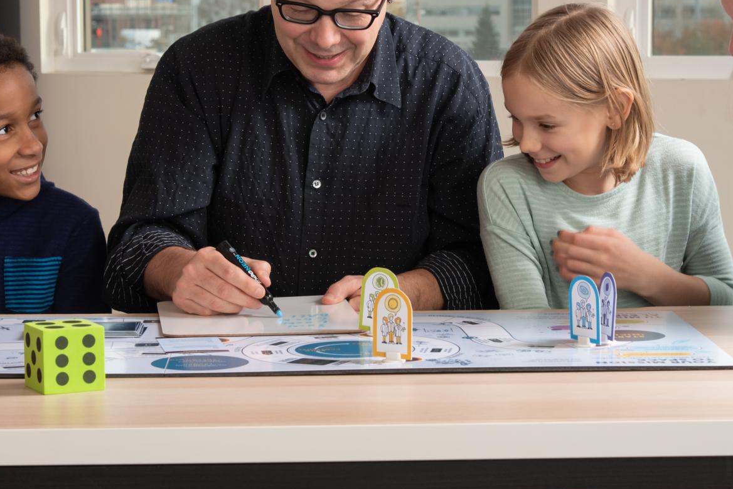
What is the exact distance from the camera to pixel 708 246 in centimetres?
167

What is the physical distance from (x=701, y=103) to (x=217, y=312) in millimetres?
2094

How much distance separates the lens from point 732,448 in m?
0.93

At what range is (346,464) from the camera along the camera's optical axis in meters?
0.94

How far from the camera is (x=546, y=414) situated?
96cm

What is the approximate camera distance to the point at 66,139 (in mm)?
3731

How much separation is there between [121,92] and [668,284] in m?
2.49

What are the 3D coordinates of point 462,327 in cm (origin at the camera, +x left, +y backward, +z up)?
(-12, -136, -10)

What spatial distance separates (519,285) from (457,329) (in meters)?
0.29

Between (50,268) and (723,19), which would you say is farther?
(723,19)

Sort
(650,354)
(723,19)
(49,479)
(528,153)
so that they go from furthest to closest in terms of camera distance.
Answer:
(723,19) > (528,153) > (650,354) > (49,479)

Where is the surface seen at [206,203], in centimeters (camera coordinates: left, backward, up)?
(25, -176, 6)

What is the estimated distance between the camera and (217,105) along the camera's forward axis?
181cm

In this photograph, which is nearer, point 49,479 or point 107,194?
point 49,479

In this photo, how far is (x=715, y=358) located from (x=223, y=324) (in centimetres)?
58

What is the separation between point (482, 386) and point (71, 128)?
115 inches

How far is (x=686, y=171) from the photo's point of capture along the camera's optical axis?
169 cm

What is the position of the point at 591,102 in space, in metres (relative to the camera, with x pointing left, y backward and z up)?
(-0.33, -1.63, 0.21)

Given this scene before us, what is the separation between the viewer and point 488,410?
97 centimetres

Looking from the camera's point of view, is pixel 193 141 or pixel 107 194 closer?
pixel 193 141

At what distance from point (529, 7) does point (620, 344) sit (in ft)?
7.83

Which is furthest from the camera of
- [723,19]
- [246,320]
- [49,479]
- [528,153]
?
[723,19]

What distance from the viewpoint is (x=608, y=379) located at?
109cm
